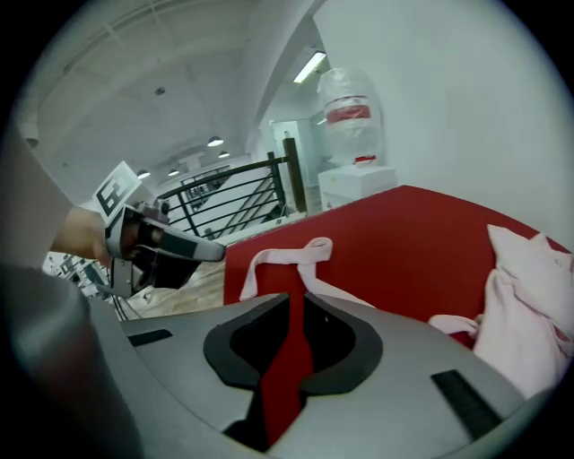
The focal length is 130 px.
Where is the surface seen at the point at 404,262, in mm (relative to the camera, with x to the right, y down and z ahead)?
(176, 54, 174)

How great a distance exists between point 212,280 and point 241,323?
1.615 metres

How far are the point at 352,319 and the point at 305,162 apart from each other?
13.574ft

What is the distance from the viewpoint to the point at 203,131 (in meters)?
3.257

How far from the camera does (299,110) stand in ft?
10.412

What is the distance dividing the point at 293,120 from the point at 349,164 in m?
3.926

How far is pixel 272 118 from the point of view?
317.7cm

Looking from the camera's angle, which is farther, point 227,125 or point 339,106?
point 227,125

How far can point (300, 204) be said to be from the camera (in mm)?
2122

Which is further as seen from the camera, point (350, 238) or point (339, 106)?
point (339, 106)

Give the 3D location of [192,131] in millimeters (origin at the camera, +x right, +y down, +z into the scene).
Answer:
(-3098, -2977, 3081)

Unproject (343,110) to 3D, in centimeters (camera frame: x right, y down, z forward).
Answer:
(20.2, -46.5, 42.0)

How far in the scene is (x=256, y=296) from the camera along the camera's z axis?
0.583 feet

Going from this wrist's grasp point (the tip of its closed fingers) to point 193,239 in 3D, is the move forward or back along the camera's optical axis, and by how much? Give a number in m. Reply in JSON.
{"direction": "forward", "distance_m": 0.024}

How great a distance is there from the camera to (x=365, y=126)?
1.411ft

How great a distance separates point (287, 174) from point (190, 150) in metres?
4.023

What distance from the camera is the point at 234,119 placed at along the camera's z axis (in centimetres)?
337.5

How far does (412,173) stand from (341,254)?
59.8cm

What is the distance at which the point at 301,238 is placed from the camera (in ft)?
0.983

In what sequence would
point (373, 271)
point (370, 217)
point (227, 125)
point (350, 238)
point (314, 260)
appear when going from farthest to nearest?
point (227, 125) > point (370, 217) > point (350, 238) > point (314, 260) > point (373, 271)

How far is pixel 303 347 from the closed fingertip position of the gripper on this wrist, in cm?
6.9

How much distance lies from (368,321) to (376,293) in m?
0.110

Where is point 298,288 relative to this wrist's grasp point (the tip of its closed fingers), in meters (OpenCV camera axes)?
(0.014, 0.031, 0.073)

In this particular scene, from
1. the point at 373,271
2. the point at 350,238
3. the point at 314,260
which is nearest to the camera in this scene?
the point at 373,271

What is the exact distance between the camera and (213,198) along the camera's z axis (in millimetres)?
2168

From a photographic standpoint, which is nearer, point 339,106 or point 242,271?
point 242,271

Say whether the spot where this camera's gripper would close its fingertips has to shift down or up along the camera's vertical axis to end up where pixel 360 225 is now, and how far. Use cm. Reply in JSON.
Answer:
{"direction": "up", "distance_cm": 5.8}
